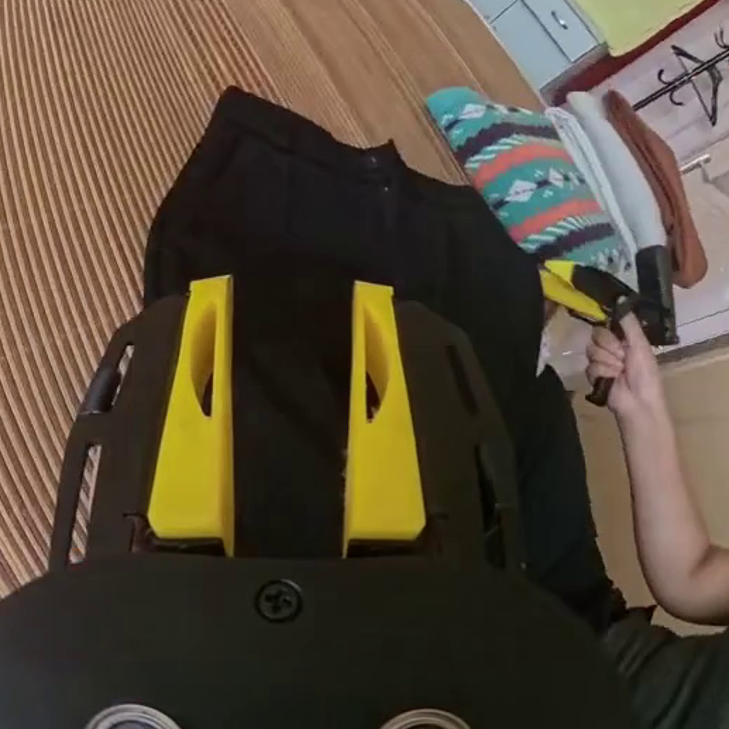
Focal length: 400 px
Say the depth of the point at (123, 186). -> The camera is 274 mm from the point at (123, 186).
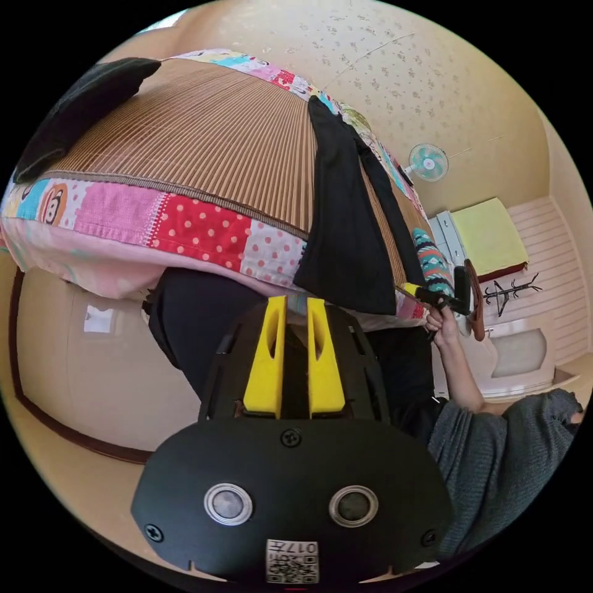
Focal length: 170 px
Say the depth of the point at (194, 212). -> The camera is 196 mm from the point at (194, 212).
